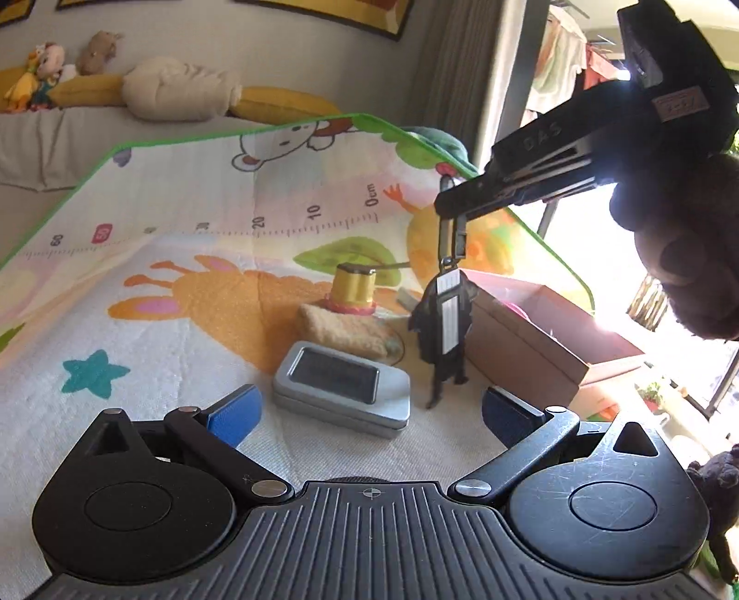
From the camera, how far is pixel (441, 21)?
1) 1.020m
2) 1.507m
1
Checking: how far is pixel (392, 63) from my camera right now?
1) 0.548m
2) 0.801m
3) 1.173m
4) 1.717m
3
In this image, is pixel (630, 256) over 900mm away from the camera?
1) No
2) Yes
2
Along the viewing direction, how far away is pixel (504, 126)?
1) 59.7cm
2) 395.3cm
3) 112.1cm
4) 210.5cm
3
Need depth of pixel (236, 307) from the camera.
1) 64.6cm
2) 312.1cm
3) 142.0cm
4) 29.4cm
4
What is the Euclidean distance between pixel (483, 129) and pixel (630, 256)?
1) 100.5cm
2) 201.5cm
2
